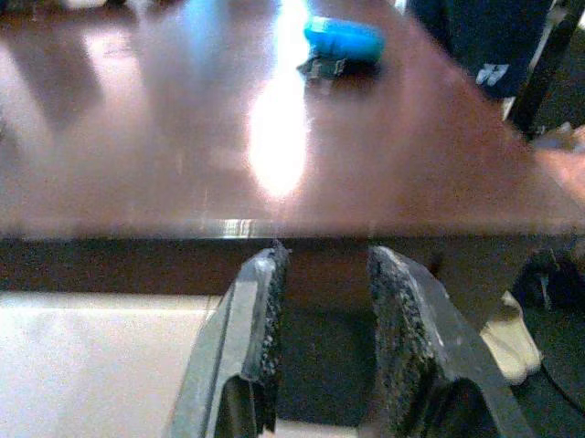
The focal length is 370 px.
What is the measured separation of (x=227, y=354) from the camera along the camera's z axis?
69 millimetres

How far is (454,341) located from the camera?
69mm

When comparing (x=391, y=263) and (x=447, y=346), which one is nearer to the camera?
(x=447, y=346)

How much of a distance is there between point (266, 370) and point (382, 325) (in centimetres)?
4.0

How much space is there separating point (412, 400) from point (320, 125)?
0.765ft

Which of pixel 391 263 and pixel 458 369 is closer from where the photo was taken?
pixel 458 369

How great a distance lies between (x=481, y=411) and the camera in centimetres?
6.3

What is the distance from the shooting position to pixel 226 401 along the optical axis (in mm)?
65

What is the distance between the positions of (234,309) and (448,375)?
0.042 m

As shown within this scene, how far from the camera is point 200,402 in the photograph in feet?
0.204

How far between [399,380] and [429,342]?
16 mm

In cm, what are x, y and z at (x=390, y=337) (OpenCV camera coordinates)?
(2.4, 3.0, 8.9)

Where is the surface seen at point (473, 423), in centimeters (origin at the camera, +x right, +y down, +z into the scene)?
(3.1, 3.6, 6.4)

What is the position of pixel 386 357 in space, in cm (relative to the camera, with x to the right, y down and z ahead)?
(2.4, 3.6, 9.3)

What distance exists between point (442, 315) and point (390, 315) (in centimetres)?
1.6

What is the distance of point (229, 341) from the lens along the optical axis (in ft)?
0.231

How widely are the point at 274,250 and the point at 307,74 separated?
0.294 m

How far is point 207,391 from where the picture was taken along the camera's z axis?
2.50 inches

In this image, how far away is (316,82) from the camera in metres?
0.343

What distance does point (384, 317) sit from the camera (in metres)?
0.097
